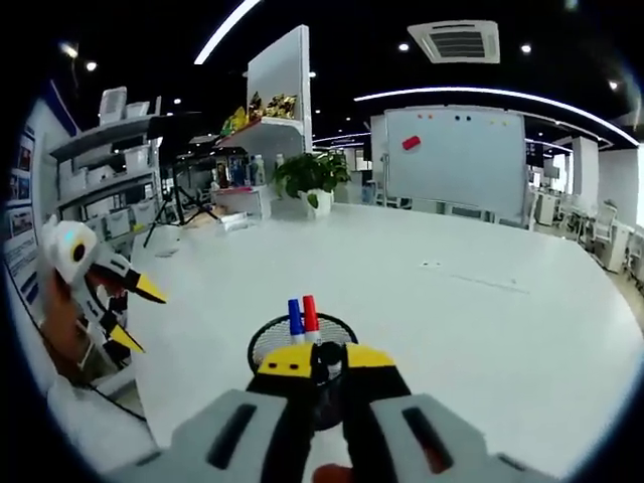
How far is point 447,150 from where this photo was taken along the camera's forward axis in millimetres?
1016

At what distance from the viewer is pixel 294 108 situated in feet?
3.63

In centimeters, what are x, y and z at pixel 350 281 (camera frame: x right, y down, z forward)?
(3.6, 8.0, 42.9)

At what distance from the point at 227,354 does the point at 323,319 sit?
0.17 meters

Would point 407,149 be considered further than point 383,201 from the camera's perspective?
No

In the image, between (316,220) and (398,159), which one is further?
(398,159)

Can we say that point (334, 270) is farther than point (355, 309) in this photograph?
Yes

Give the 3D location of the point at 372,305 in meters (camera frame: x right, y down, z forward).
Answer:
(0.068, 0.109, 0.348)

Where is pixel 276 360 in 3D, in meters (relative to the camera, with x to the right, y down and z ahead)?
(-0.024, 0.051, 0.078)

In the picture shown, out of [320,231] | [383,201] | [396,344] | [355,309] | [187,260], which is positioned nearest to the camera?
[396,344]

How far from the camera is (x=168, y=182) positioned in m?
4.73

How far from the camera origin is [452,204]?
1106mm

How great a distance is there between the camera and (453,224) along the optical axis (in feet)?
2.52

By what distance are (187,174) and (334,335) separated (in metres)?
7.70

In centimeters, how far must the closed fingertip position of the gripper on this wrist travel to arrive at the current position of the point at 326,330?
6.1

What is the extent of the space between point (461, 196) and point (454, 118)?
0.47m

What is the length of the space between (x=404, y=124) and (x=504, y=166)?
26.07 inches

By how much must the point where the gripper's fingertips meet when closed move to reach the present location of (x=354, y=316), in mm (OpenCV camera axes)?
(23, 64, 196)

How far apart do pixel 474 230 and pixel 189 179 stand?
7706 millimetres

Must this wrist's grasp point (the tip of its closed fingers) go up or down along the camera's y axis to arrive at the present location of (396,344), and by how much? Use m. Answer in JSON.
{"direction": "down", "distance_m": 0.085}

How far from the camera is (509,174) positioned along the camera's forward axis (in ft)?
2.68

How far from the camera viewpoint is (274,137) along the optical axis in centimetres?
121.9

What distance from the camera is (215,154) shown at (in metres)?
6.07

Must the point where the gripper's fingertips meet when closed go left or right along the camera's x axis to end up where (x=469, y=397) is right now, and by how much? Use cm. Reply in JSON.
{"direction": "right", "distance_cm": 14.1}

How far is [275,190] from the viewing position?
40.77 inches

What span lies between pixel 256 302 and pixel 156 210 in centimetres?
211.6

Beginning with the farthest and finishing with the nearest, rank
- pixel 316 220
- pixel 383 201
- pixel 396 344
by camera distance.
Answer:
pixel 383 201
pixel 316 220
pixel 396 344
